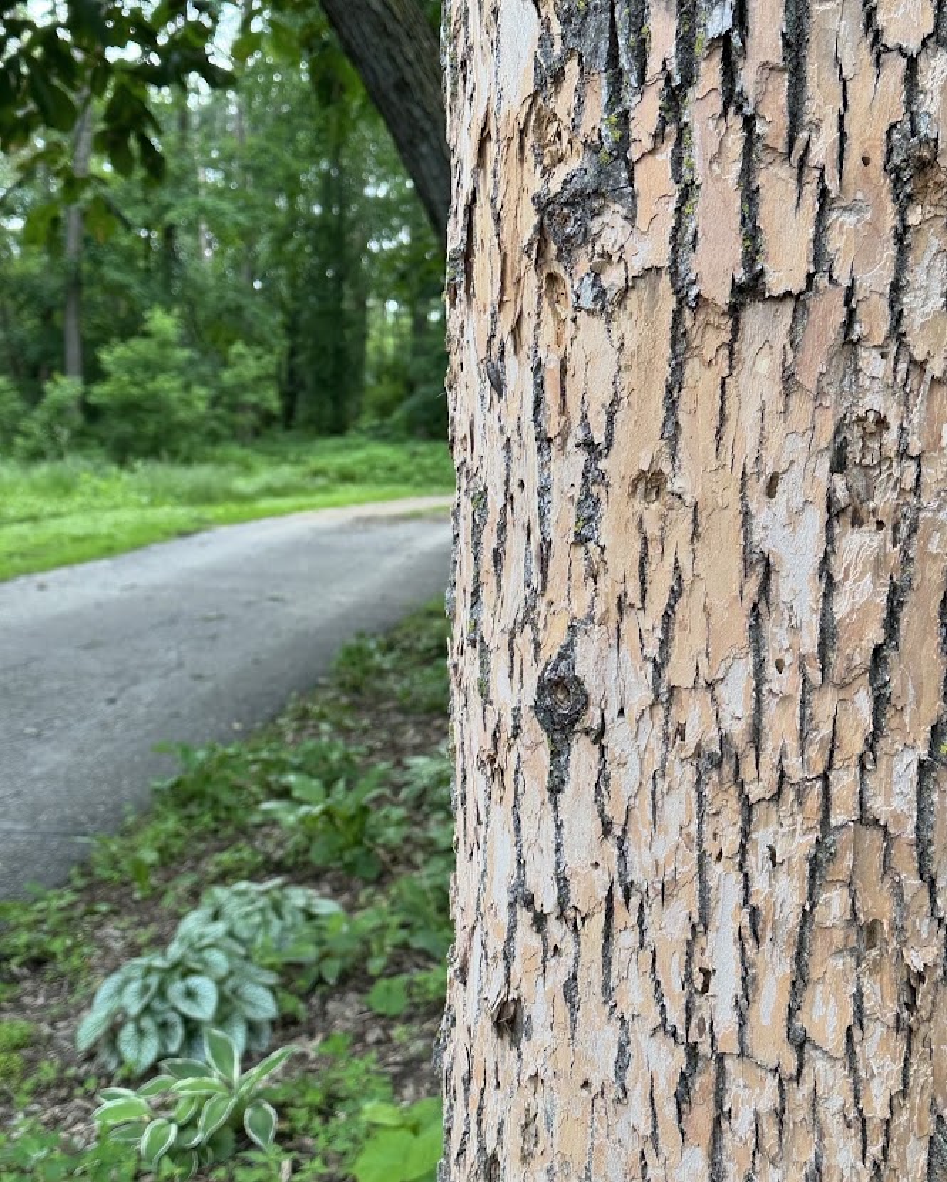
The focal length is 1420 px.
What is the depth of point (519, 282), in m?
2.12
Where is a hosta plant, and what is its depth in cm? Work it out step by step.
Position in the image: (200, 980)
Edge pixels: (100, 1057), (314, 895)
Span in the image = √((314 − 100)² + (1057 − 895)²) = 268 px
Physical span ≈ 50.0 cm
Distance from the camera = focal length × physical span ÷ span in the image = 1420 × 50.0 ÷ 268 = 264.9 cm
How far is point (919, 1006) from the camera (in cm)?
209.6
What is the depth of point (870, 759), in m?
2.09
